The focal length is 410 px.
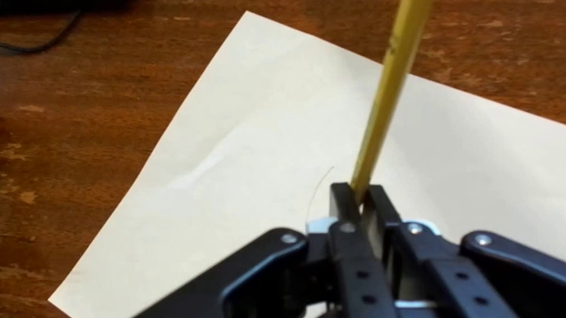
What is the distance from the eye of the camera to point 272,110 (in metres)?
0.261

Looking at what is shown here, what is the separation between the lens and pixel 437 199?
220 millimetres

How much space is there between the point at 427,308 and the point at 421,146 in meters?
0.151

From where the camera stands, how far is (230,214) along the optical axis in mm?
237

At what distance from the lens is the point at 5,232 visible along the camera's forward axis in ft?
0.836

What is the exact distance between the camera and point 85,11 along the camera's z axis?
327 millimetres

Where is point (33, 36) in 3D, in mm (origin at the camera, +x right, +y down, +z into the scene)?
(-195, -96, 325)

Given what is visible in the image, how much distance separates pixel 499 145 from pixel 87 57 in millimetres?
283

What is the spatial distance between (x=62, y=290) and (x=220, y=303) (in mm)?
185

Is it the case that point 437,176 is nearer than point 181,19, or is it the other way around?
point 437,176

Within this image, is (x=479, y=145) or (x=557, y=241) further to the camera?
(x=479, y=145)

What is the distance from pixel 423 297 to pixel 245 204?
0.146 m

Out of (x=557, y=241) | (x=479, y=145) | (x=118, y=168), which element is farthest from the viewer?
(x=118, y=168)

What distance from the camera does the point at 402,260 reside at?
12.2 centimetres

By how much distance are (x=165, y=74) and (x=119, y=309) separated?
0.510ft

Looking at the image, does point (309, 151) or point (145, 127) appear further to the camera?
point (145, 127)

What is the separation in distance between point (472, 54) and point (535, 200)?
9.6 centimetres

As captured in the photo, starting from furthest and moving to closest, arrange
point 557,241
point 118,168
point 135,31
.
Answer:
point 135,31 → point 118,168 → point 557,241

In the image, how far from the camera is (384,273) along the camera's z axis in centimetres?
9.8

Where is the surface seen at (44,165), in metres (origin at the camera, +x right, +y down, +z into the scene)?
(-0.158, 0.004, 0.272)

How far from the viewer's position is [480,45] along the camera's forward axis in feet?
0.839

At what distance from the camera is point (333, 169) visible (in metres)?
0.238

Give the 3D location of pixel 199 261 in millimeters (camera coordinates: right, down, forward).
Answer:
(-46, 57, 228)
